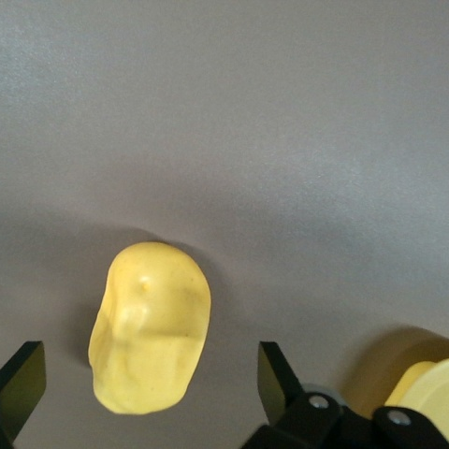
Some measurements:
Q1. What would the potato measure tip to tip? Roughly is fine.
A1. 9 centimeters

Q2. Find the depth of the potato. Roughly is fine.
A2. 18 centimeters

Q3. Across, is the potato bigger than 7 centimeters?
A3. Nope

